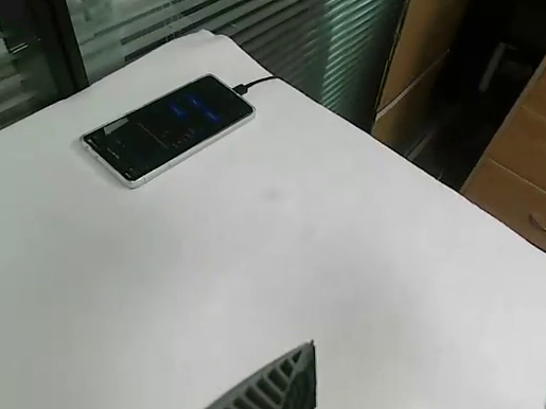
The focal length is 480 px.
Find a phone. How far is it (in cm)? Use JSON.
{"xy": [171, 128], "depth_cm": 43.0}
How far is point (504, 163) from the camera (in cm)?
114.9
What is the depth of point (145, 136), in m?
0.421
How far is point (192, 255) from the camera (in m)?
0.392
